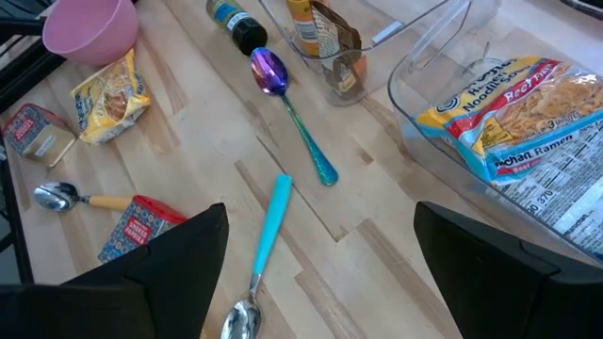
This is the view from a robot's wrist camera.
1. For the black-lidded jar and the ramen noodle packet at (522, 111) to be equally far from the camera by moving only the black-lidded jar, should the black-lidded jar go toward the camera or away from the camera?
toward the camera
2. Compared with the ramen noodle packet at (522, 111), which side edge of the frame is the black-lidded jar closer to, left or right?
left
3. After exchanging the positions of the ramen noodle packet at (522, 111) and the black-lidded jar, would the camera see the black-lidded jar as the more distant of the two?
no
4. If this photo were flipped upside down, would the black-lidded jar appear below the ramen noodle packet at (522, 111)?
yes
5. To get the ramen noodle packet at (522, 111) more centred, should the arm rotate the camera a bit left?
no
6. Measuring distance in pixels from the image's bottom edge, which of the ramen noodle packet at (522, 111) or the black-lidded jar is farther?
the black-lidded jar
